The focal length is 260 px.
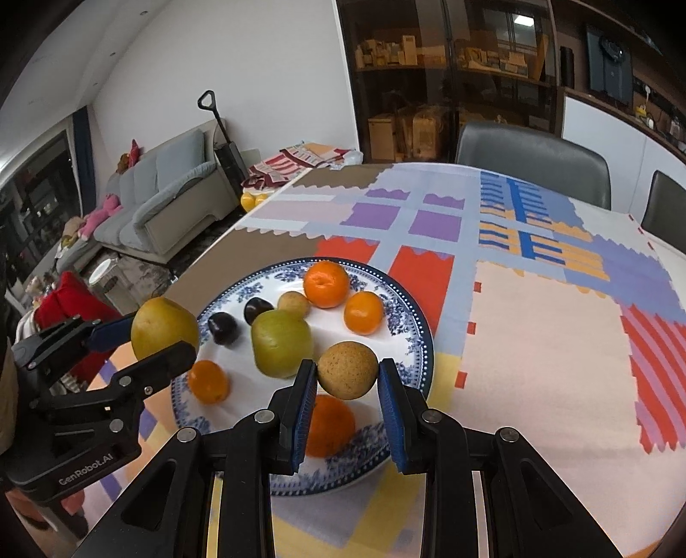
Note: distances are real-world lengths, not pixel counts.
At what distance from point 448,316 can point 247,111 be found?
189.2cm

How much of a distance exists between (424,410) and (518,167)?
53.4 centimetres

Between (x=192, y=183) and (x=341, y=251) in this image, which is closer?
(x=341, y=251)

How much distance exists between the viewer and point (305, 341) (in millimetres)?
175

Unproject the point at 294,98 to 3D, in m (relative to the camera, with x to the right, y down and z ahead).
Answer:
(-0.318, -1.183, 1.240)

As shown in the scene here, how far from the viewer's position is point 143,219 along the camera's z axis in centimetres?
119.7

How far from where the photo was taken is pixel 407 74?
0.801 m

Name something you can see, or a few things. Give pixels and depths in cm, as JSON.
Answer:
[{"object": "brown fruit", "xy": [348, 370], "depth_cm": 10.5}]

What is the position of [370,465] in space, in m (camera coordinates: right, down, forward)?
(0.013, 0.097, 0.129)

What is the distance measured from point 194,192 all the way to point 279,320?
1.819 meters

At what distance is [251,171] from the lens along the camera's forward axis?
4.116 feet

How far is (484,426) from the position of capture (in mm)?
144

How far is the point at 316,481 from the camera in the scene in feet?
0.416

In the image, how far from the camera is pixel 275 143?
1525mm

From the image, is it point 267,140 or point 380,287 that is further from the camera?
point 267,140

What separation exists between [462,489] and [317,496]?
0.401 ft

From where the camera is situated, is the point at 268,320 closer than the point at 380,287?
Yes

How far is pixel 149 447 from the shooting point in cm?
15.0
